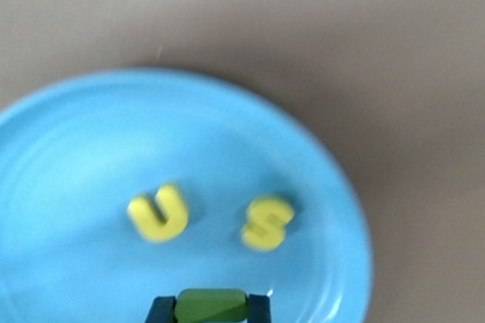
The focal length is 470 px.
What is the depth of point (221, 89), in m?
0.183
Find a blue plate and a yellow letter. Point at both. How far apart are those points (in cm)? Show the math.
Blue plate: pixel (45, 273), depth ≈ 22.4 cm
Yellow letter: pixel (161, 222), depth ≈ 21.5 cm
Offset in the image plane ≈ 6.4 cm
Depth offset = 22.4 − 21.5 = 0.9 cm
Total distance = √(offset in the image plane² + depth offset²) = √(6.4² + 0.9²) = 6.5 cm
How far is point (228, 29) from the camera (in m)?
0.199
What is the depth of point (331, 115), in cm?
21.2
